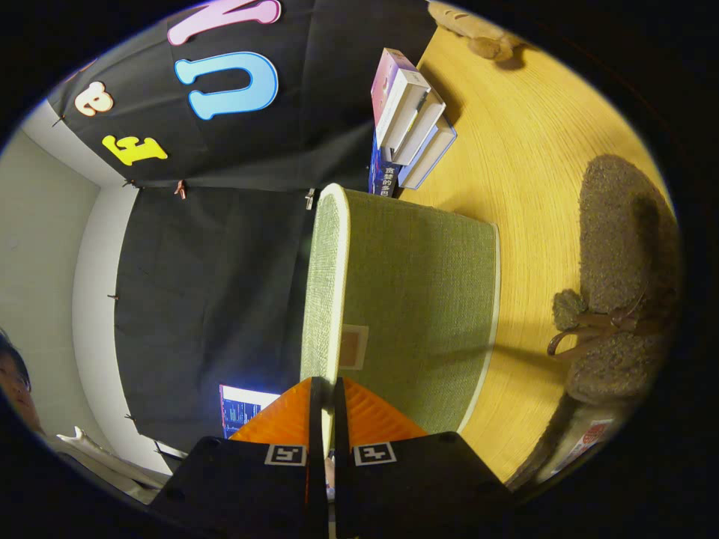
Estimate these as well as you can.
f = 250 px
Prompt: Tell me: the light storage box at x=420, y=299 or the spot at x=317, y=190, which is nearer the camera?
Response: The light storage box at x=420, y=299.

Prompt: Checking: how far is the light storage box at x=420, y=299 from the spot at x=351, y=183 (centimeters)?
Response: 98.5 cm.

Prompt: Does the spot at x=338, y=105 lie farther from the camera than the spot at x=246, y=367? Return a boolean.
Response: False

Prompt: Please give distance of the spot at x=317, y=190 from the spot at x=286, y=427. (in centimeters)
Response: 115.2 cm.

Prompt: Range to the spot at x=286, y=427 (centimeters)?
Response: 8.0 cm.

